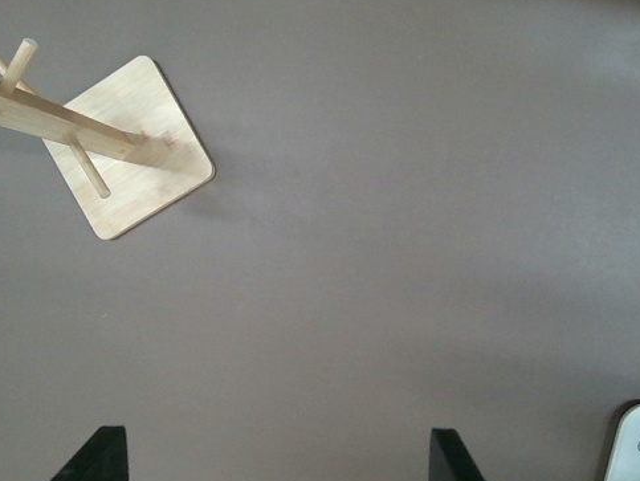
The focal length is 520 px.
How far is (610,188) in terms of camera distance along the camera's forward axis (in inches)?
21.91

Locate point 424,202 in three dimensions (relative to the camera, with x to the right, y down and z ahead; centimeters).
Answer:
(11.5, -4.2, 57.4)

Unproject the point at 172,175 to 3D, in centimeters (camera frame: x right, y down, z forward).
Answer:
(-16.9, -7.4, 58.8)

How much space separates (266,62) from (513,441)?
1.669 feet

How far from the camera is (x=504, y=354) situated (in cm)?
56.9

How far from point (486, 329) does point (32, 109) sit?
48.8 centimetres

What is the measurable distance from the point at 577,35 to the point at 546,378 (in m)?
0.372

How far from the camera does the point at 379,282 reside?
579 mm

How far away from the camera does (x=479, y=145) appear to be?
568 millimetres

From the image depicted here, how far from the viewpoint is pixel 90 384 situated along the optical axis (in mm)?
608

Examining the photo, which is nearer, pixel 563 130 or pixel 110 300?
pixel 563 130

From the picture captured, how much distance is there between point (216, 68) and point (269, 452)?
44.9cm

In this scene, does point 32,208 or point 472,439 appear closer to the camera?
point 472,439

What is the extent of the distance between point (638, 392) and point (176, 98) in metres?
0.612

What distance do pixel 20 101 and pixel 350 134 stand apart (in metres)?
0.324

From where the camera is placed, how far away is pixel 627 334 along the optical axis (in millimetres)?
558

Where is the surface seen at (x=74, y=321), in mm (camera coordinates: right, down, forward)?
(-296, 98, 608)

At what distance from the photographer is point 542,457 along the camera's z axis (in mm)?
567

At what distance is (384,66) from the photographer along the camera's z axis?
57.5 centimetres

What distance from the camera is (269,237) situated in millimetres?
588
